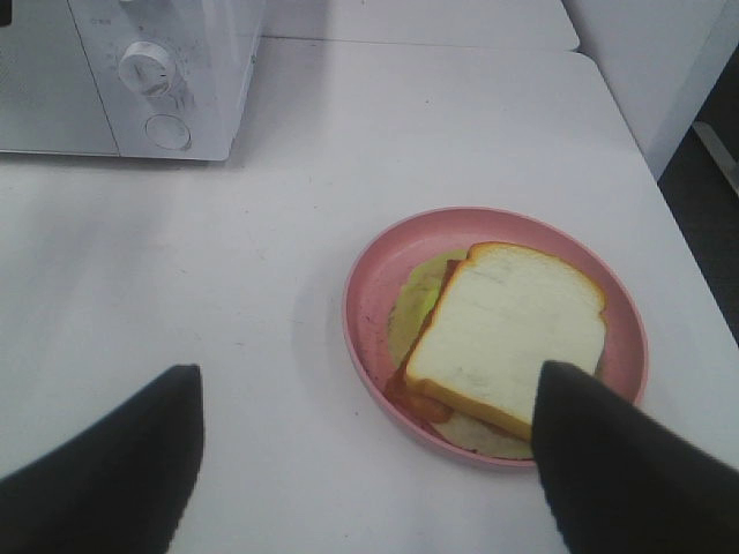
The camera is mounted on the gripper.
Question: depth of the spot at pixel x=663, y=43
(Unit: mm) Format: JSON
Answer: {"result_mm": 553}

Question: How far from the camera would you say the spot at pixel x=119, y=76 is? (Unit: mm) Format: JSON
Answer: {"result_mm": 447}

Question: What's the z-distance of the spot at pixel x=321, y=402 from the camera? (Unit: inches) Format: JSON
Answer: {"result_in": 15.0}

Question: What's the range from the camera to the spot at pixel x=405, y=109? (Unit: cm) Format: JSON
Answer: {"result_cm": 60.4}

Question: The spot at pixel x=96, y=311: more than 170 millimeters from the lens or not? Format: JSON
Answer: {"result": true}

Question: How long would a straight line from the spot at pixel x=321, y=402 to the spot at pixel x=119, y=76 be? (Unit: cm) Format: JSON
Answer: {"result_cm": 29.1}

